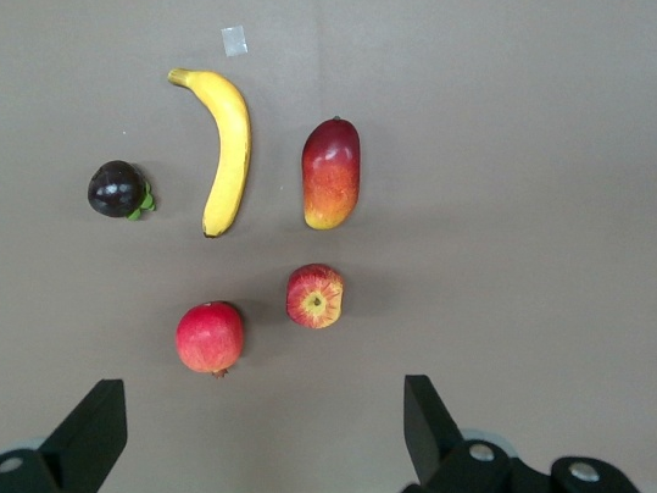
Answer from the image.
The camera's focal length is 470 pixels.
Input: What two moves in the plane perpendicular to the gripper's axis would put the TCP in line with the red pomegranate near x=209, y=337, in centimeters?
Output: 8.7cm left, 10.7cm down.
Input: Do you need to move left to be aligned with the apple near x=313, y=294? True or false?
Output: False.
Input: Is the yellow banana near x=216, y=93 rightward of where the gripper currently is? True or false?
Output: False.
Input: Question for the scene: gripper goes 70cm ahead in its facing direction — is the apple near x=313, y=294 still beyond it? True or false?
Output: False.
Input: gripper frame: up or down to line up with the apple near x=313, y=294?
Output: Down.
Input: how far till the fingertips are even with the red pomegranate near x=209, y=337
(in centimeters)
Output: 34.1cm.
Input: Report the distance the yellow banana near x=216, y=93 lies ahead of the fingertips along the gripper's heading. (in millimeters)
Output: 352mm.
